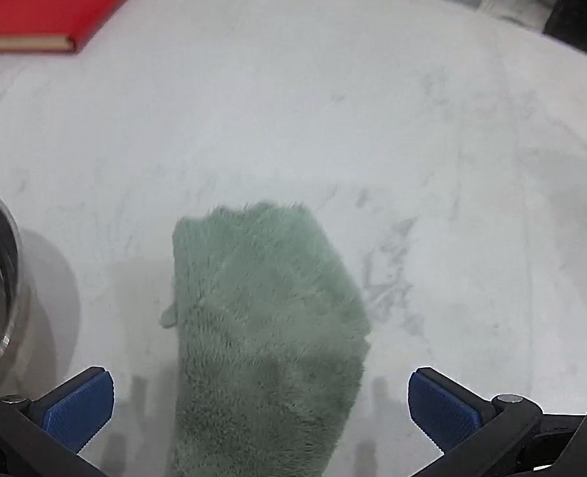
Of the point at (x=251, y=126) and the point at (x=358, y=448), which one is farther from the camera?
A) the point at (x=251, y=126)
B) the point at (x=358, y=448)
A

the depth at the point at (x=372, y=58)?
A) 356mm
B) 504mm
A

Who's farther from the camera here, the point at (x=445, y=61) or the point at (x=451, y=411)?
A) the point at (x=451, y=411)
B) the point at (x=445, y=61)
B

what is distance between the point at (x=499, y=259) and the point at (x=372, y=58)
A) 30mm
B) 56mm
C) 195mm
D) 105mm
C

